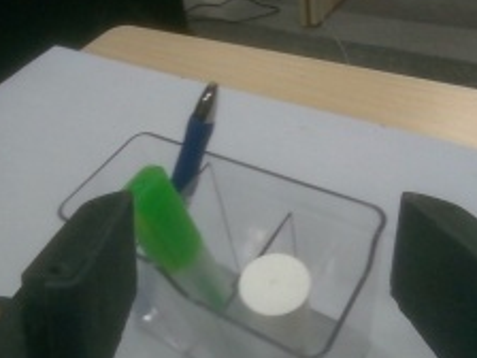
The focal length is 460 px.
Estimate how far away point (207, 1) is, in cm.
207.7
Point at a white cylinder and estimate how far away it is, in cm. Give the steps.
Location: (275, 284)
Opposite edges: (274, 254), (274, 339)
Span in the image = 339 - 254 = 85 px
Physical span ≈ 3.1 cm
Depth = focal length × physical span / span in the image = 460 × 3.1 / 85 = 16.8 cm
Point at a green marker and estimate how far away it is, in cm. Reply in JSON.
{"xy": [167, 224], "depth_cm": 18.1}
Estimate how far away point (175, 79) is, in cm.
44.9
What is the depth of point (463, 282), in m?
0.077
